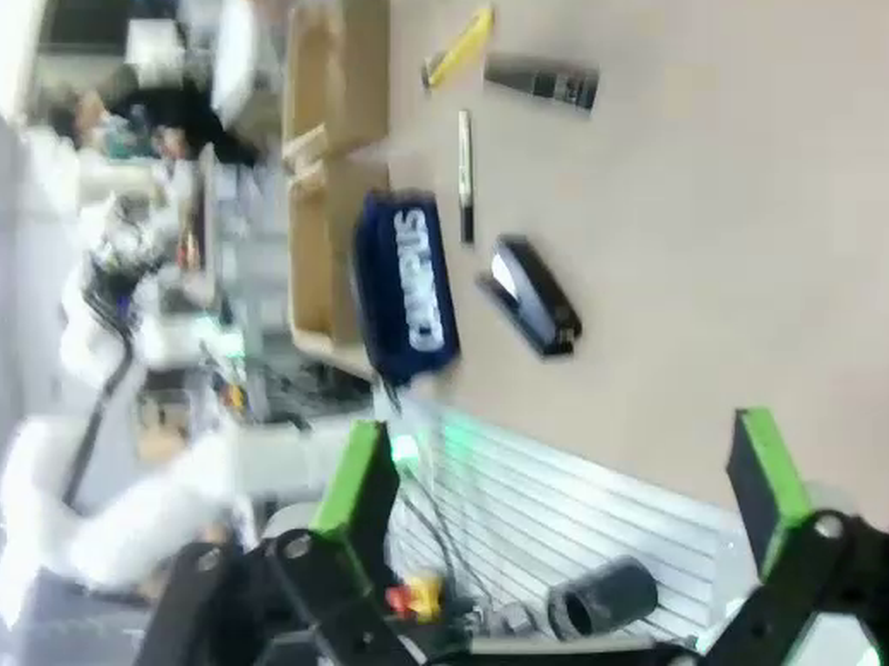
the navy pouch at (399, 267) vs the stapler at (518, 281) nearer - the stapler
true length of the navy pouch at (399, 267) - 20.2 cm
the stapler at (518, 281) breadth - 5.2 cm
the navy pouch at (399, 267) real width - 10.2 cm
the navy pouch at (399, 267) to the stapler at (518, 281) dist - 19.3 cm
